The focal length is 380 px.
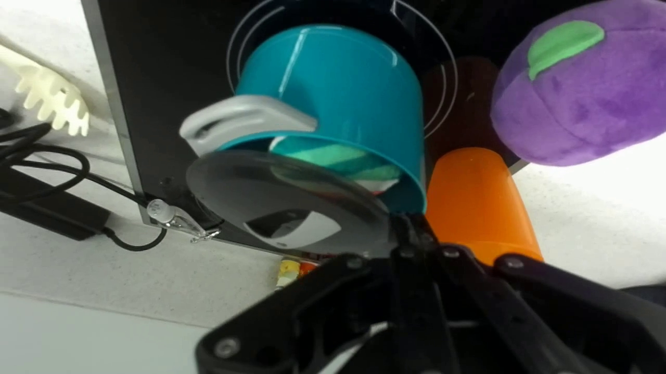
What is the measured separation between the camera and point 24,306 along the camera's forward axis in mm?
441

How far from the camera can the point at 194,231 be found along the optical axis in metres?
0.43

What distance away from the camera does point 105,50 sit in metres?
0.23

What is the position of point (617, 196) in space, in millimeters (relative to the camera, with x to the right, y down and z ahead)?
(227, 7, 306)

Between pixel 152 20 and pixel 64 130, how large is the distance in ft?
0.55

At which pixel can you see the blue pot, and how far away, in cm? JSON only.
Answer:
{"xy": [358, 78], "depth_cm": 17.2}

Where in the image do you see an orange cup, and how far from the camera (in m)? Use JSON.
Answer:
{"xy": [479, 202], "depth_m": 0.234}

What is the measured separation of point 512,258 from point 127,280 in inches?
19.33

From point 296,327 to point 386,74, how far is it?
129mm

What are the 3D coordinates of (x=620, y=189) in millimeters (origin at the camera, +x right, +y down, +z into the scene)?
(223, 1, 297)

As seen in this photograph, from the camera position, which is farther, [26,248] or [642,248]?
[26,248]

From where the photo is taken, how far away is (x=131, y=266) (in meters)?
0.49

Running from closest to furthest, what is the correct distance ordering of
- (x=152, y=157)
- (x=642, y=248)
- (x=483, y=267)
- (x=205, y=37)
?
(x=483, y=267) < (x=205, y=37) < (x=152, y=157) < (x=642, y=248)

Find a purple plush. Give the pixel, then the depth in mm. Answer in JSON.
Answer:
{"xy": [577, 88], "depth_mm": 147}

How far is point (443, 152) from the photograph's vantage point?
0.28 meters

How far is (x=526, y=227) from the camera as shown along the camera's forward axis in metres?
0.23

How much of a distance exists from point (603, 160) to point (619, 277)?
262 millimetres

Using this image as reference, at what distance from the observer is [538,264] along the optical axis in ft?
0.39

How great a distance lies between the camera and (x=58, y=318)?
44.6cm

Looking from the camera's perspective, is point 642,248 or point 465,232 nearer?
point 465,232

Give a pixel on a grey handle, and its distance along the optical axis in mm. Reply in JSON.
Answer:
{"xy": [320, 229], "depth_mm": 191}
